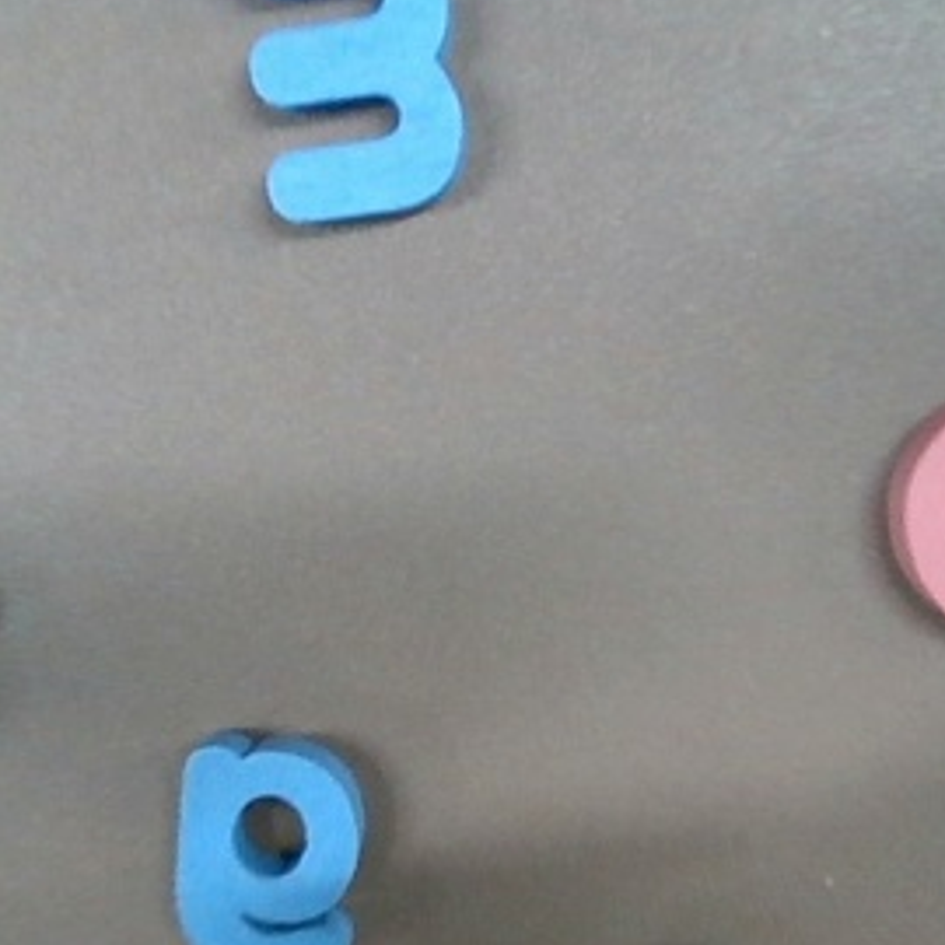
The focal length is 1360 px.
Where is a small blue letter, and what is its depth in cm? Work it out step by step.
Position in the image: (260, 911)
Edge pixels: (179, 852), (353, 869)
Apparent size = √((353 − 179)² + (869 − 852)²) = 175 px
Real size ≈ 2.4 cm
Distance = focal length × real size / apparent size = 1360 × 2.4 / 175 = 18.7 cm
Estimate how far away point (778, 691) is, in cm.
18.2
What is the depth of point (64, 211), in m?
0.173
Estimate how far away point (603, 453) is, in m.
0.177
